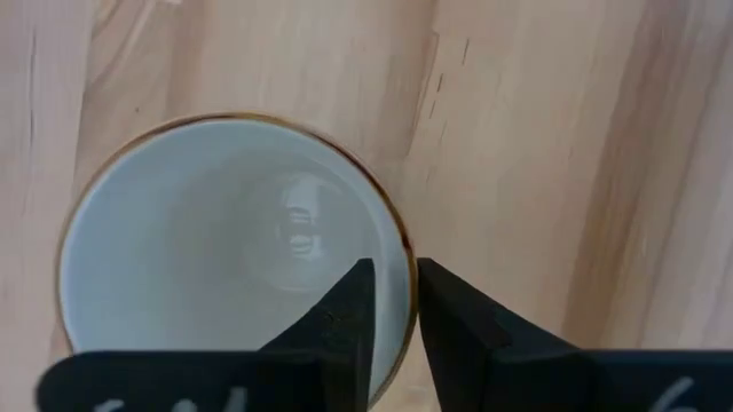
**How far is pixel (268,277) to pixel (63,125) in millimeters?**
~153 mm

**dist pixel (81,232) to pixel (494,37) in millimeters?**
~212 mm

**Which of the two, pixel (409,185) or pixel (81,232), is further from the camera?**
pixel (409,185)

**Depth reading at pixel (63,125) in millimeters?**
~208 mm

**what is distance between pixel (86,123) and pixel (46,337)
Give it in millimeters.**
~129 mm

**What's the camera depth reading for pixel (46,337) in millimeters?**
~218 mm

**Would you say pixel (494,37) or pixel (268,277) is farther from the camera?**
pixel (494,37)

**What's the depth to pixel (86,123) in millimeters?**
~208 mm

